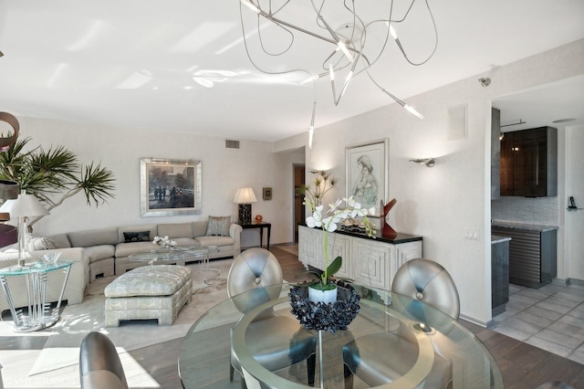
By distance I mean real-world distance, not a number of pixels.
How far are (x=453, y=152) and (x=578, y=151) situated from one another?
109 inches

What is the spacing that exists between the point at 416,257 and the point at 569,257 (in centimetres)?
282

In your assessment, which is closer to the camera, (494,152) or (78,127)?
(494,152)

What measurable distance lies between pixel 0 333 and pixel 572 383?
5278 millimetres

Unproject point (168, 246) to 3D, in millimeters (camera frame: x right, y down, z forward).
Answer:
(-2088, 870, 4855)

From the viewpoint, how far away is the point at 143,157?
606 centimetres

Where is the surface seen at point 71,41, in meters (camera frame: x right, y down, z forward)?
(-1.89, -1.31, 2.47)

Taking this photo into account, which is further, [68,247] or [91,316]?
[68,247]

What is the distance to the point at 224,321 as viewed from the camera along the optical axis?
1.99 metres

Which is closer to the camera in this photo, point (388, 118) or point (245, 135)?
point (388, 118)

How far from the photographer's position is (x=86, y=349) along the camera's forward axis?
109cm

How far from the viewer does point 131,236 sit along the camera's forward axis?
5.57 m

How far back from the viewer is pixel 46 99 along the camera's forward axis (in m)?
4.01

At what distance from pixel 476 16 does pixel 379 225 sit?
117 inches

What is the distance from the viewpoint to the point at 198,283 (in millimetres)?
4668

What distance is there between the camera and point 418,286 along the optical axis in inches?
86.0

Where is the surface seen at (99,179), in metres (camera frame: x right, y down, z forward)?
(-3.43, -0.27, 5.14)

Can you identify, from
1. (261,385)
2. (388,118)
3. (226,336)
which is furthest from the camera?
(388,118)

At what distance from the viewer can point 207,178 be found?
6.77m

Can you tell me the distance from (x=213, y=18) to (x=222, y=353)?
2.31 meters

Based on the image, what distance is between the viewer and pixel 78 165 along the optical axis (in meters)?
5.46

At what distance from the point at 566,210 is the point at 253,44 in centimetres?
531

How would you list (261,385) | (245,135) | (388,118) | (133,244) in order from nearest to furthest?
1. (261,385)
2. (388,118)
3. (133,244)
4. (245,135)
